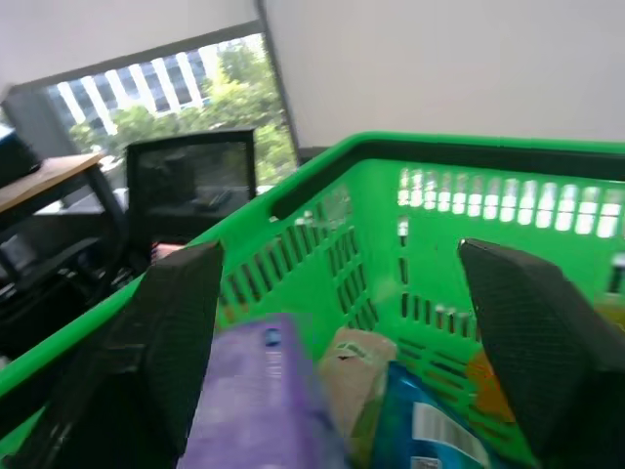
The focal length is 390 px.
**Is the lilac box at (259, 401) farther from the camera than the green basket at (391, 161)? Reply YES or NO.**
NO.

**For this image, determine the depth of the point at (553, 411). Use inches.**
2.6

**Report the depth value at the point at (249, 436). Use inches.**
6.7

